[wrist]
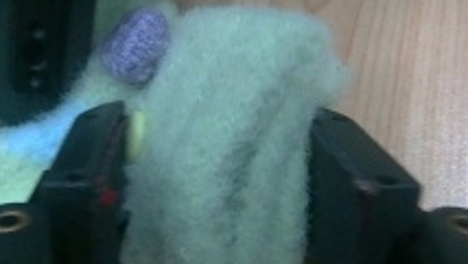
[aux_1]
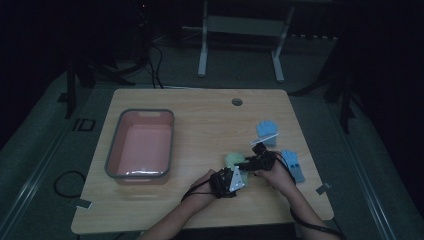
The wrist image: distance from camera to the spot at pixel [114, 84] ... 99 millimetres
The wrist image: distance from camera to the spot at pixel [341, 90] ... 117 millimetres
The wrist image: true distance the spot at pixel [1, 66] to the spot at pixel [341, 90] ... 76 millimetres
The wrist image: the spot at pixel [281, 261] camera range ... 82 millimetres
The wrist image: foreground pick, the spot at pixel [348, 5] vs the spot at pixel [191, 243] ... the spot at pixel [191, 243]
